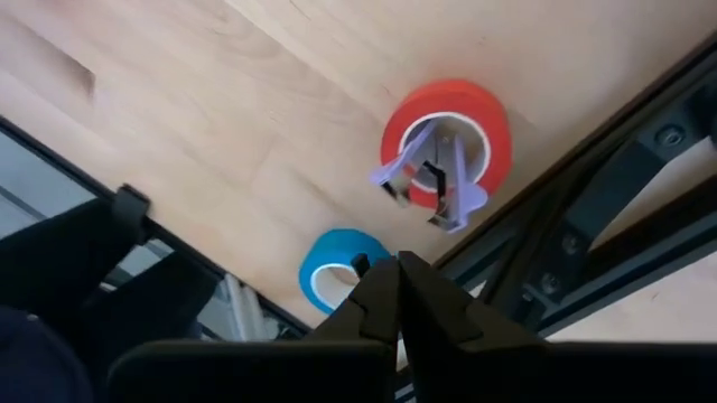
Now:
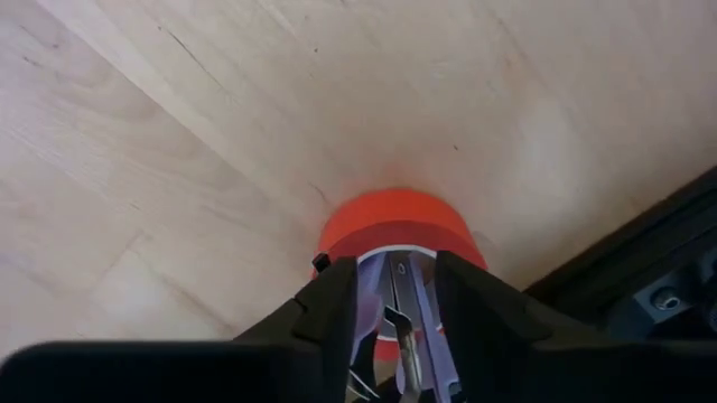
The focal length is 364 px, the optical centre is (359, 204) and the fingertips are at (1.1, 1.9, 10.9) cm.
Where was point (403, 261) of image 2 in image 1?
[447, 136]
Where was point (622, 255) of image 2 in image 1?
[634, 109]
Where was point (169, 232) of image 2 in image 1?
[294, 133]
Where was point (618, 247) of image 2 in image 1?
[632, 103]
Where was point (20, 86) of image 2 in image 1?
[207, 48]
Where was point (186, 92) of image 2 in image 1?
[295, 32]
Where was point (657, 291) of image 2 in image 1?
[659, 131]
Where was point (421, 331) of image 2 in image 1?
[455, 187]
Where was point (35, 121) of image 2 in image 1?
[215, 69]
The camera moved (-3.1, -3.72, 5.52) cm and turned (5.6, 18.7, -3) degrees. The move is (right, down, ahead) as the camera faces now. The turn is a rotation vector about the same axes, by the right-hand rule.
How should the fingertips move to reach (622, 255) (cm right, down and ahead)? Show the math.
Match in image 1: (634, 109)
Lens distortion: small
Corrected for the turn = (634, 109) rotated by (-5.6, -18.7, 3) degrees = (480, 167)
Disparity in x = 480 - 622 = -142 px
Pixels from centre = 480 - 359 = 121 px
Depth = (focal length * move right - pixels from centre * move ahead) / disparity = (364 * (-3.1) - 121 * 5.52) / (-142) = (-1128.4 - 667.92) / (-142) = -1796.32 / (-142) = 12.7 cm
Right of the camera = (x - centre x) * depth / focal length = (622 - 359) * 12.7 / 364 = 9.2 cm
Down from the camera = (y - centre y) * depth / focal length = (255 - 204) * 12.7 / 364 = 1.8 cm
From the fingertips = (right, down, depth) - fingertips = (9.2, 1.8, 12.7) - (1.1, 1.9, 10.9) = (8.1, -0.1, 1.8) cm
Between the fingers? no
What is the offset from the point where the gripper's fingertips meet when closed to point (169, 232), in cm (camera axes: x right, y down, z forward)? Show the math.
Match in image 1: (294, 133)
Lens distortion: small
Corrected for the turn = (294, 133) rotated by (-5.6, -18.7, 3) degrees = (164, 156)
Disparity in y = 156 - 232 = -76 px
Pixels from centre = 156 - 204 = -48 px
Depth = (focal length * move down - pixels from centre * move ahead) / disparity = (364 * (-3.72) - (-48) * 5.52) / (-76) = (-1354.08 - (-264.96)) / (-76) = -1089.12 / (-76) = 14.3 cm
Right of the camera = (x - centre x) * depth / focal length = (169 - 359) * 14.3 / 364 = -7.5 cm
Down from the camera = (y - centre y) * depth / focal length = (232 - 204) * 14.3 / 364 = 1.1 cm
From the fingertips = (right, down, depth) - fingertips = (-7.5, 1.1, 14.3) - (1.1, 1.9, 10.9) = (-8.6, -0.8, 3.4) cm
Between the fingers? no
